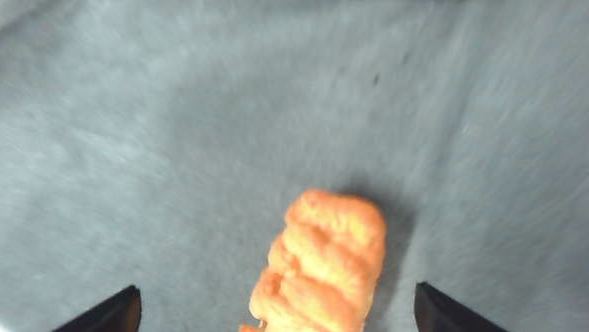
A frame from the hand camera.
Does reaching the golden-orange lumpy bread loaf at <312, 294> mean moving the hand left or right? right
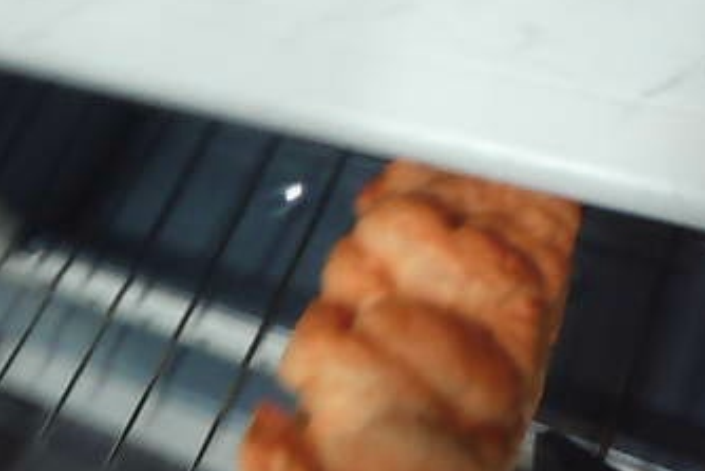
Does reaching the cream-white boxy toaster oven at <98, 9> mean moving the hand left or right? left
